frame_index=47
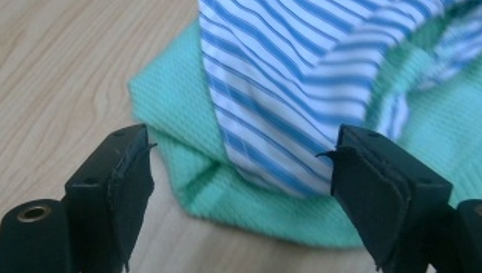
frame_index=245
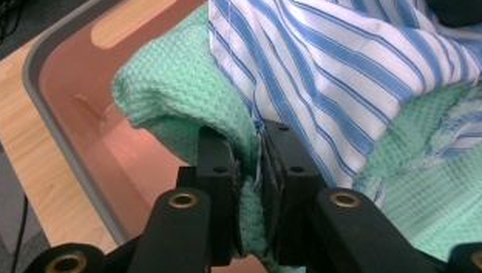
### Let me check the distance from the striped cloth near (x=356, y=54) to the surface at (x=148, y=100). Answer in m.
0.067

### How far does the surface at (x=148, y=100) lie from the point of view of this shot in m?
0.096

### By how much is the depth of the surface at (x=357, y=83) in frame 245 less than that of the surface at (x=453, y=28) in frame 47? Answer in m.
0.033

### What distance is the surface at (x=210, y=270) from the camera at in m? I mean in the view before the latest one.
0.125

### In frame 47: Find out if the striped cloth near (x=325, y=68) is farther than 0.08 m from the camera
Yes

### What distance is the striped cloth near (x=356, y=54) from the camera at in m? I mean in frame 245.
0.111

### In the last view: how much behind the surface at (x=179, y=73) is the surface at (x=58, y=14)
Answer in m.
1.350

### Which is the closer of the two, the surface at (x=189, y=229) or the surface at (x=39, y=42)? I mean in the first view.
surface at (x=189, y=229)

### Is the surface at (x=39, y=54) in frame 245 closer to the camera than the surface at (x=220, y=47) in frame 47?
No

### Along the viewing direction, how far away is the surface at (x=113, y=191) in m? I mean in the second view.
0.191

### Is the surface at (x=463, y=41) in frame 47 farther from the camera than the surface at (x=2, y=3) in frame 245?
No

